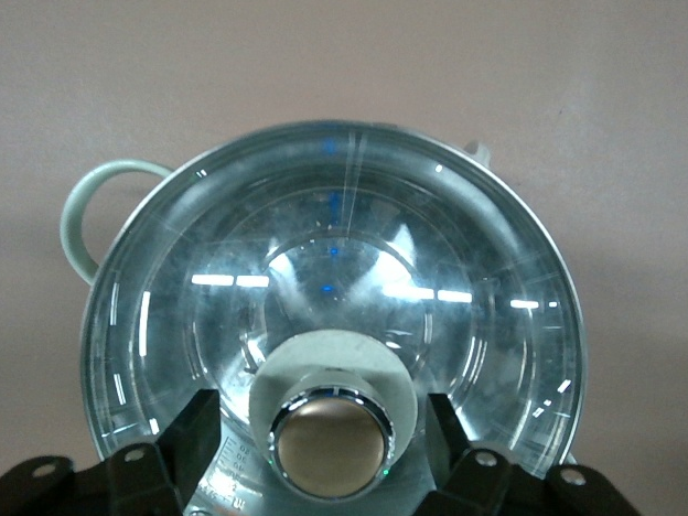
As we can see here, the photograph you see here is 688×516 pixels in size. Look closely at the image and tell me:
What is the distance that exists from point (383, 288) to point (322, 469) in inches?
5.85

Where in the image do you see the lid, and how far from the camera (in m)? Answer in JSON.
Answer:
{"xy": [336, 268], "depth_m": 0.281}

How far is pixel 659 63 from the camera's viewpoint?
0.313 meters

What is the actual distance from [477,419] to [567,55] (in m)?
0.268

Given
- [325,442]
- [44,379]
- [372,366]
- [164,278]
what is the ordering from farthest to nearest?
1. [44,379]
2. [164,278]
3. [372,366]
4. [325,442]

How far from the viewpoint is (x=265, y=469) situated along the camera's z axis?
0.239 metres

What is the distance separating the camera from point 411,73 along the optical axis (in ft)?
1.033

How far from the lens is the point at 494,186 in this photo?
201 mm

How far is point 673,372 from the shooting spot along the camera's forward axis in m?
0.338

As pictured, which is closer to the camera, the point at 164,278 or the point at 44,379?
the point at 164,278

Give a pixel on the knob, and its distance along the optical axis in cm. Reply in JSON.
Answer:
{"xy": [332, 441], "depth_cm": 14.7}

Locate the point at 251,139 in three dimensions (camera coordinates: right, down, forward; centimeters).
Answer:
(-4.1, -5.3, 19.0)

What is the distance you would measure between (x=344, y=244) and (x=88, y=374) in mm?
156

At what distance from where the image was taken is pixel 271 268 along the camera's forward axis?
270 mm

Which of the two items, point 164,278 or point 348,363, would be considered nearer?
point 348,363

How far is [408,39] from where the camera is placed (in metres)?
0.312

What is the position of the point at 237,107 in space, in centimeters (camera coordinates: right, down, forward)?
(-7.9, -11.2, 31.9)

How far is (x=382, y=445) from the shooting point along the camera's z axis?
148mm

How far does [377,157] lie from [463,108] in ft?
0.480
